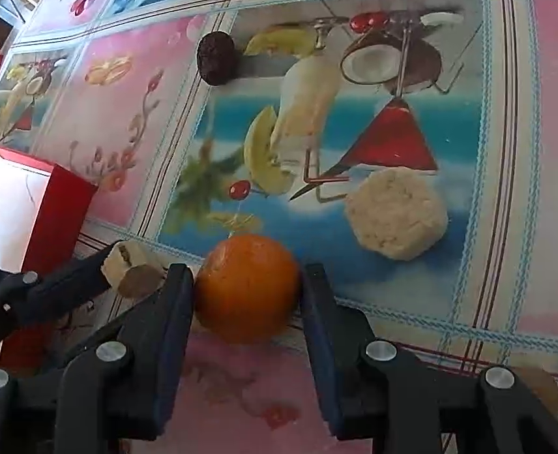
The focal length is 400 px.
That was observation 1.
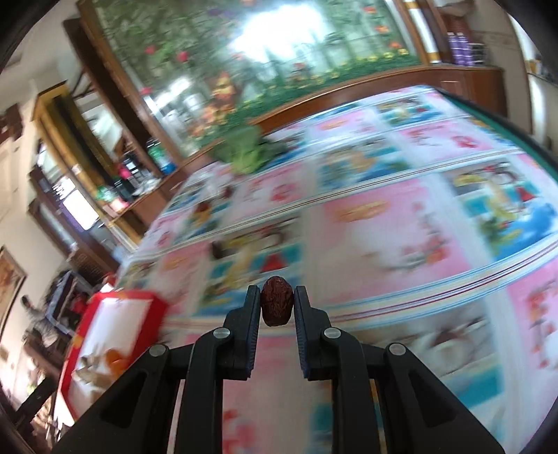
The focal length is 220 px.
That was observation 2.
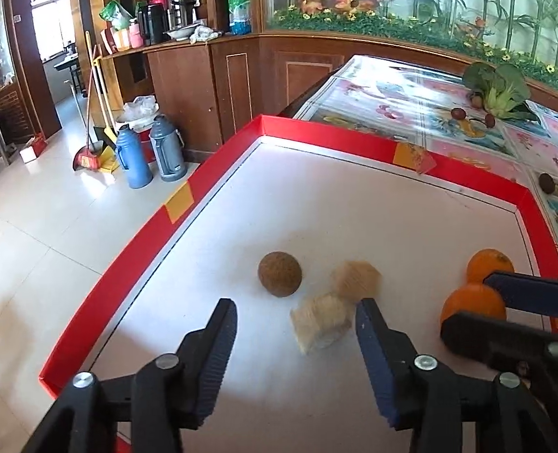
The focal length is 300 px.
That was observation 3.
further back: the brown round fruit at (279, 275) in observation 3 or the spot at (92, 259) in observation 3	spot at (92, 259) in observation 3
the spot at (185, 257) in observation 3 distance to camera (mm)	173
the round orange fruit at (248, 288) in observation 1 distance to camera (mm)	113
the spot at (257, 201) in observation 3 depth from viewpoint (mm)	209
